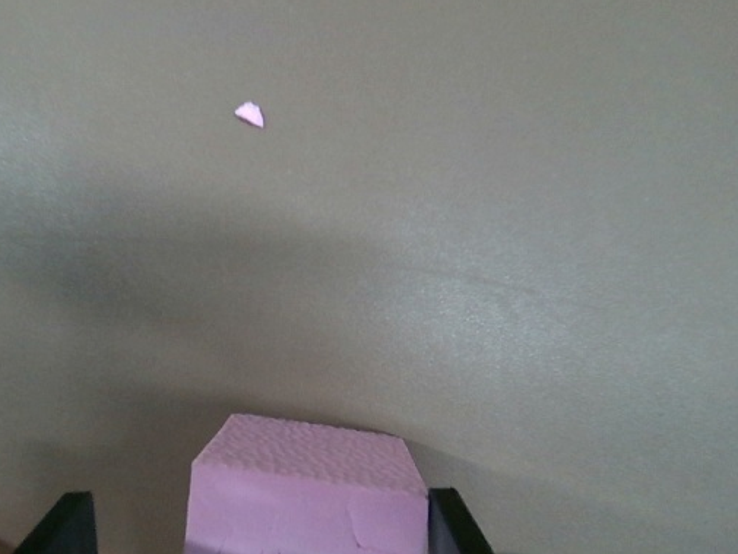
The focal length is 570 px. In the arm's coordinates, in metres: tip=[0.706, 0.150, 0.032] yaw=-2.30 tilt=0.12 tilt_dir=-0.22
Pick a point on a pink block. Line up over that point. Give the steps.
Pink block: pixel (304, 524)
Going straight down, the gripper lands at: (263, 497)
Error right in the image ~ 0.014 m
Error up in the image ~ 0.004 m
Image right, in the arm's axes = (cos(yaw), sin(yaw)) = (cos(-2.30), sin(-2.30)) = (-0.666, -0.746)
Image up, in the arm's axes = (-sin(yaw), cos(yaw)) = (0.746, -0.666)
Move = error right * image right + error up * image up = 0.014 * (-0.666, -0.746) + 0.004 * (0.746, -0.666) = (-0.006, -0.013) m
Target = tip + move = (0.706, 0.150) + (-0.006, -0.013) = (0.700, 0.137) m
Length of the move = sqrt((-0.006)**2 + (-0.013)**2) = 0.014 m
Lined up to begin with (within 0.02 m)? 0.014 < 0.02, so yes
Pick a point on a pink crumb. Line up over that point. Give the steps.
Pink crumb: pixel (249, 114)
Going straight down, the gripper lands at: (263, 497)
Error right in the image ~ -0.006 m
Error up in the image ~ 0.121 m
Image right, in the arm's axes = (cos(yaw), sin(yaw)) = (cos(-2.30), sin(-2.30)) = (-0.666, -0.746)
Image up, in the arm's axes = (-sin(yaw), cos(yaw)) = (0.746, -0.666)
Move = error right * image right + error up * image up = -0.006 * (-0.666, -0.746) + 0.121 * (0.746, -0.666) = (0.094, -0.076) m
Target = tip + move = (0.706, 0.150) + (0.094, -0.076) = (0.800, 0.074) m
Length of the move = sqrt(0.094**2 + (-0.076)**2) = 0.121 m
Lined up to begin with (within 0.02 m)? 0.121 >= 0.02, so no
